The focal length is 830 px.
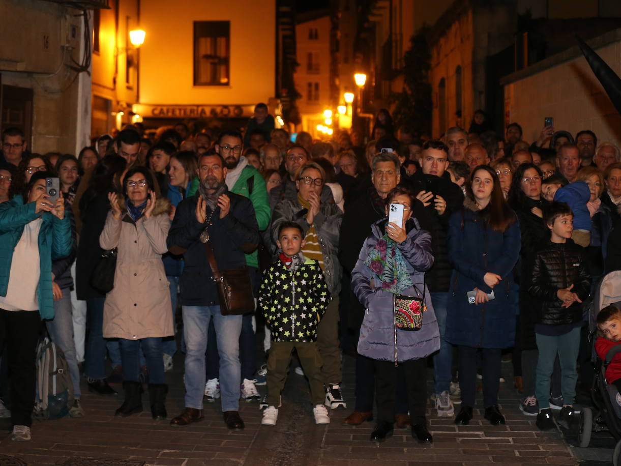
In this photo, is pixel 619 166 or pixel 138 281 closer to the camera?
pixel 138 281

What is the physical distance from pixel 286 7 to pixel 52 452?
38540 millimetres

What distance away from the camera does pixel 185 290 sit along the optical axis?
23.2 ft

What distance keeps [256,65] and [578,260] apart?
21.4m

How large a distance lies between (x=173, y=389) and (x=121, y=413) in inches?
40.1

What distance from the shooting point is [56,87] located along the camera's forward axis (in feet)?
43.3

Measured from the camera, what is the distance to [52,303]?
21.8ft

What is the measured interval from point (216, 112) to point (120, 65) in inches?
152

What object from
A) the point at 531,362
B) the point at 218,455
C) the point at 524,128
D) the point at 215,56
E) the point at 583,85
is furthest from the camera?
the point at 215,56

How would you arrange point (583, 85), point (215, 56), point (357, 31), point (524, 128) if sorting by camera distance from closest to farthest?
1. point (583, 85)
2. point (524, 128)
3. point (215, 56)
4. point (357, 31)

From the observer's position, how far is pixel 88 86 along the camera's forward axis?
14213 mm

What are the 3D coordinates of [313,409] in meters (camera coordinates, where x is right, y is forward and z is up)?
(0.02, 7.46, -1.59)

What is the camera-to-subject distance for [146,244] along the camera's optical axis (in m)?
7.26

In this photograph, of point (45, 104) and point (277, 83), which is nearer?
point (45, 104)

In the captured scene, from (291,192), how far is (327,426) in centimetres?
278

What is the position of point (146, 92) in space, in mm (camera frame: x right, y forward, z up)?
(-5273, 26564, 4511)

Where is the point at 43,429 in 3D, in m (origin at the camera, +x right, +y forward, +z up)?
(-2.20, 6.79, -1.62)

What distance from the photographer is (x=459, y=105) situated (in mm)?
21955

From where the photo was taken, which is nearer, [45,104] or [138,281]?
[138,281]

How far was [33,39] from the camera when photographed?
12217mm

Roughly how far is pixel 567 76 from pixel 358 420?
858 centimetres

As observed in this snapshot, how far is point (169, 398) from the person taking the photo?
25.9 ft

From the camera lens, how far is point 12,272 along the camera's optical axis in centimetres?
648
